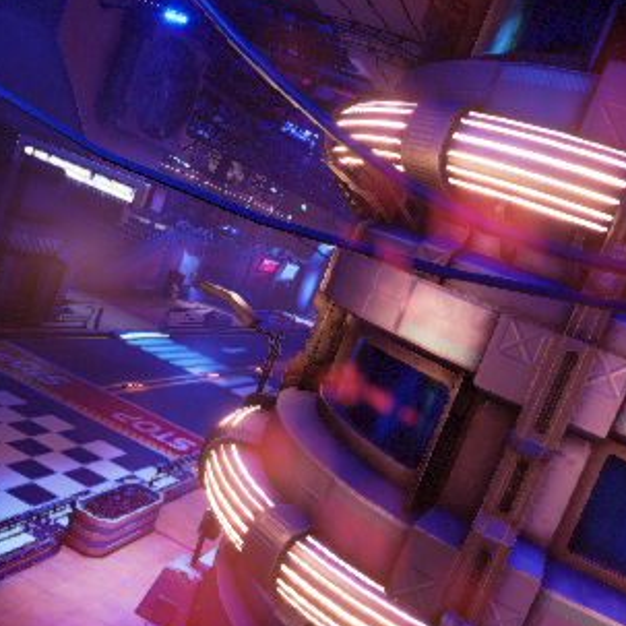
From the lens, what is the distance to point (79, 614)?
12.0 meters

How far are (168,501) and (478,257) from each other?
42.1 feet

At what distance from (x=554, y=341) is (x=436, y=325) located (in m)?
1.24

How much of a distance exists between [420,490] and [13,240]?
24738 mm

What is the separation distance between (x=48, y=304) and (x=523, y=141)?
2611 centimetres

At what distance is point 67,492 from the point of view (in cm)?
1651

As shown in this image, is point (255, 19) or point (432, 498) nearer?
point (432, 498)

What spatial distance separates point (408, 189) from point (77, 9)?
22626 mm

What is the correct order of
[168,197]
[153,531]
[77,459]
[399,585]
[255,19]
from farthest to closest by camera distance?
1. [168,197]
2. [255,19]
3. [77,459]
4. [153,531]
5. [399,585]

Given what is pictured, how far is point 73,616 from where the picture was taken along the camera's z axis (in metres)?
11.9

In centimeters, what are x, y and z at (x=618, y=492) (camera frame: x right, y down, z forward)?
(323, 190, 656)

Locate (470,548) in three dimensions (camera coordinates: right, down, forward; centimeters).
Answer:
(150, 223, 601)

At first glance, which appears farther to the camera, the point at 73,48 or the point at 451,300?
the point at 73,48

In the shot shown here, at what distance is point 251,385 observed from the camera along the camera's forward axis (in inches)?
1297

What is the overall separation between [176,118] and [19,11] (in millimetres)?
6790

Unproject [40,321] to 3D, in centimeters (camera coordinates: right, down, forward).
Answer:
(-1142, 45, 2972)

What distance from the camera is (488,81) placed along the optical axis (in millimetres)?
6759

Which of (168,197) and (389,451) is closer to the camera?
(389,451)

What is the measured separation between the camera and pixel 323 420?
8655 millimetres

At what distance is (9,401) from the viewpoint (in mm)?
20692

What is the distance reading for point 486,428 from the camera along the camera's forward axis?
6573mm

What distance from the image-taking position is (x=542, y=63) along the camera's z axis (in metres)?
6.95

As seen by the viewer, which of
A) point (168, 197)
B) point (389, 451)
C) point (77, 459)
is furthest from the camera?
point (168, 197)
